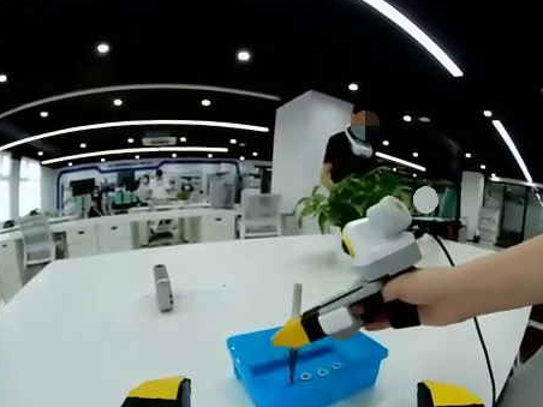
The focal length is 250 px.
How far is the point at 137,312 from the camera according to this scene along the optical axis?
1.413 feet

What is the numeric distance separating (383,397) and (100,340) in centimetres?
44.6

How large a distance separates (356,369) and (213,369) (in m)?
0.189

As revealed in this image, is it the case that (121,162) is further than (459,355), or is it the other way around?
(121,162)

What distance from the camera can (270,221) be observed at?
311.1 centimetres

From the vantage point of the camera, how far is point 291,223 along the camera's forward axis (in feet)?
10.422

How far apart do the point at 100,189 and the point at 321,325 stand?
6.114m

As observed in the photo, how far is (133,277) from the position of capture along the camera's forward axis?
63.6 centimetres

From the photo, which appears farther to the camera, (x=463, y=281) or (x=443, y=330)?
(x=443, y=330)

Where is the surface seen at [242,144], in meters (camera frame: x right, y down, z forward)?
(-0.665, -1.317, 5.513)

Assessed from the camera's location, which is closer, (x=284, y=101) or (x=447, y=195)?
(x=447, y=195)

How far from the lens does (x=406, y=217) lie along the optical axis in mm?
219

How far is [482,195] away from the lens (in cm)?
416.7

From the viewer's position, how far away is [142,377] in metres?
0.244

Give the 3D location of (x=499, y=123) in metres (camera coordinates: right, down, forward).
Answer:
(2.810, -1.292, 2.199)

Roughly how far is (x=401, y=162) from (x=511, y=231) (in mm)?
2846

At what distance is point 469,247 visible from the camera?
1214 mm
